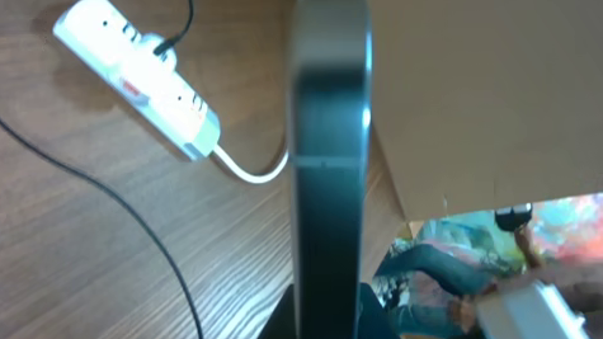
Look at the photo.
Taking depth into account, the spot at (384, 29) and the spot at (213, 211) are fifty-five centimetres apart.
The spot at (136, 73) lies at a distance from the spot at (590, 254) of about two hundred fifty centimetres.
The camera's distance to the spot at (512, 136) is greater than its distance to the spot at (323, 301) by seventy-four centimetres.
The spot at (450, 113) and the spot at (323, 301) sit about eighty-six centimetres from each other.
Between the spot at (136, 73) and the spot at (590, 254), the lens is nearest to the spot at (136, 73).
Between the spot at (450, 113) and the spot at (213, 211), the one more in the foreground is the spot at (213, 211).
